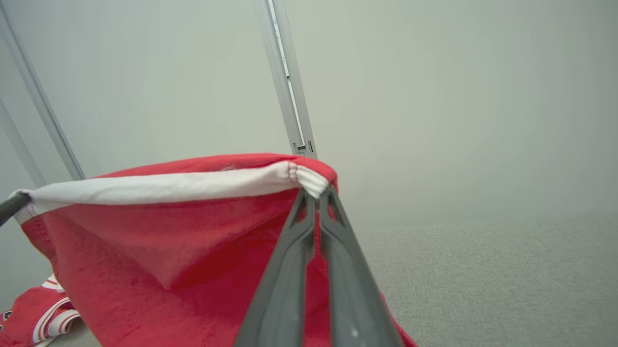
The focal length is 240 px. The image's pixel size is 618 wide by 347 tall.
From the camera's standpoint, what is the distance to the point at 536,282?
26.8 cm

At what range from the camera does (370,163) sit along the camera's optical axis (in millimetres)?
697

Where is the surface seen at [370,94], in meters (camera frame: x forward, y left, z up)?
(0.637, -0.165, 0.209)

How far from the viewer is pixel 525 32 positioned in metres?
0.515

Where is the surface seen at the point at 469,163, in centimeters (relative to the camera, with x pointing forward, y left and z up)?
(63.3, -43.0, 2.6)

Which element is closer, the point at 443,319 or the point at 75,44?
the point at 443,319

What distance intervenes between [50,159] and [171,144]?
0.581m

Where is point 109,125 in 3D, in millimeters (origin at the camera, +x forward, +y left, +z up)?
(875, 749, 178)

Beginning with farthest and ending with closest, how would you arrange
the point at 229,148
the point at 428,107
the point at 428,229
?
the point at 229,148, the point at 428,107, the point at 428,229

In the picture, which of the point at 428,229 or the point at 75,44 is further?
the point at 75,44

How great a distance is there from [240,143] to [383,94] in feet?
1.506

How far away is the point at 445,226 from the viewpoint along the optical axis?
0.415 m

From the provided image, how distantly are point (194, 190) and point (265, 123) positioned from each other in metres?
0.632

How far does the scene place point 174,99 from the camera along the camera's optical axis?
30.64 inches

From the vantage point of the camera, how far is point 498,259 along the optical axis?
31.5cm

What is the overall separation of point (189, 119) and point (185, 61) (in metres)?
0.180

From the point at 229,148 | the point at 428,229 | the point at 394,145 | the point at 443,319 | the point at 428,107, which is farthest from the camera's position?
the point at 229,148

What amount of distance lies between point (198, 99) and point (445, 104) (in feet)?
2.369

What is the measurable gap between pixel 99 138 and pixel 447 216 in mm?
1266

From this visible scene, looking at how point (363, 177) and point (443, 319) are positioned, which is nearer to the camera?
point (443, 319)

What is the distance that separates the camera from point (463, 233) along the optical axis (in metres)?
0.386

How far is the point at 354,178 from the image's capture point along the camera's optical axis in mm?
722

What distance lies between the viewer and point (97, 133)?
35.40 inches
